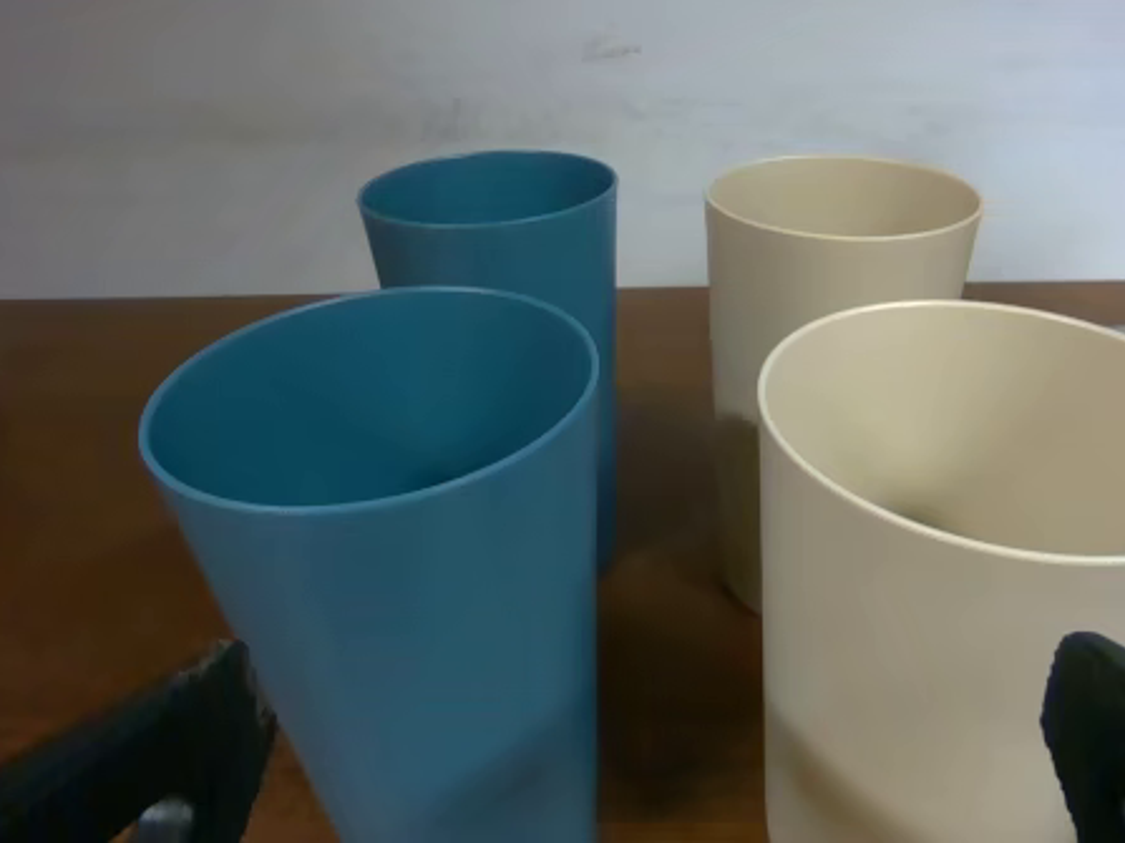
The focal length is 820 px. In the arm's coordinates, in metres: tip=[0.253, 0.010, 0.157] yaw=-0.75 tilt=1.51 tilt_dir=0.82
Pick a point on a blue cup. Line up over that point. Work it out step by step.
Blue cup: at (368, 439)
Going straight down, the gripper lands: below the image
Gap right in the image ≈ -0.075 m
Gap up in the image ≈ 0.110 m
Image right, in the arm's axes = (cos(yaw), sin(yaw)) = (cos(-0.75), sin(-0.75)) = (0.732, -0.682)
Image up, in the arm's axes = (-sin(yaw), cos(yaw)) = (0.682, 0.732)
Move = gap right × image right + gap up × image up = -0.075 × (0.732, -0.682) + 0.110 × (0.682, 0.732) = (0.020, 0.132) m
New position = tip + move = (0.253, 0.010) + (0.020, 0.132) = (0.273, 0.142) m
Distance to move = √(0.020² + 0.132²) = 0.134 m
Lined up before moving (within 0.02 m)? 0.134 ≥ 0.02, so no
